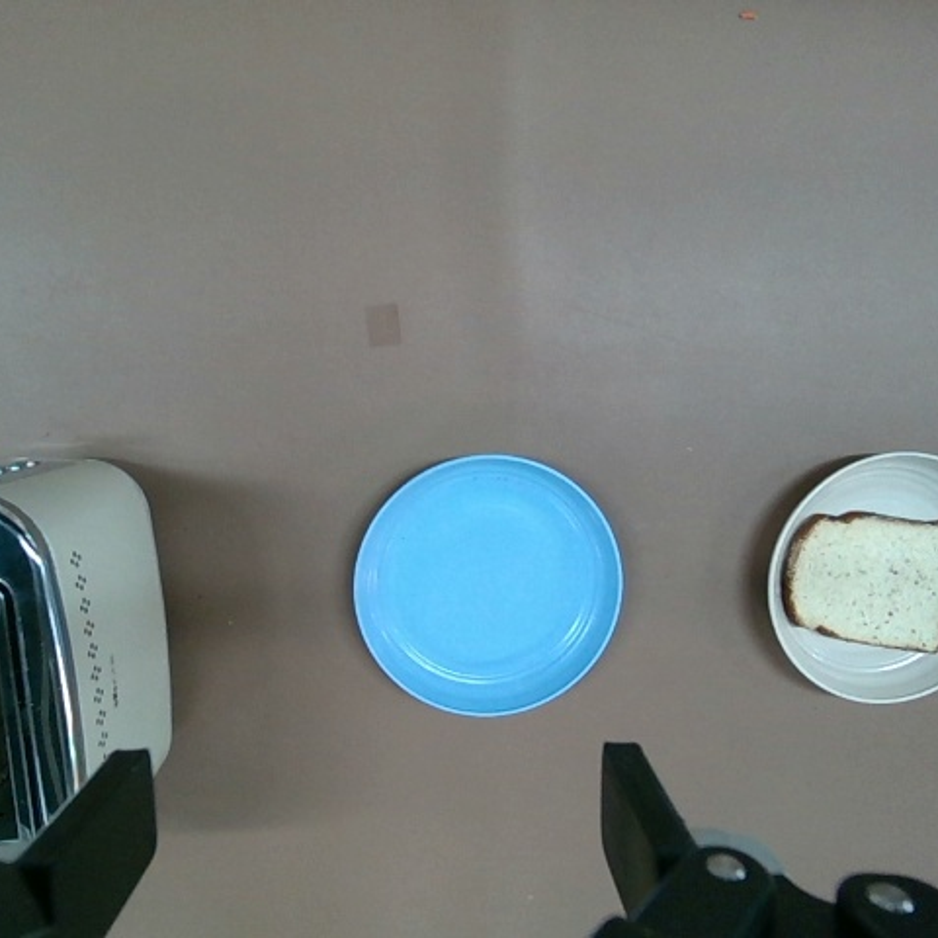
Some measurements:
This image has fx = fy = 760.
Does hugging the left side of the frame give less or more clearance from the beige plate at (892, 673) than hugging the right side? more
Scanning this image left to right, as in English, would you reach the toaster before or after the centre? before
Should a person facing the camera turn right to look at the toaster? yes
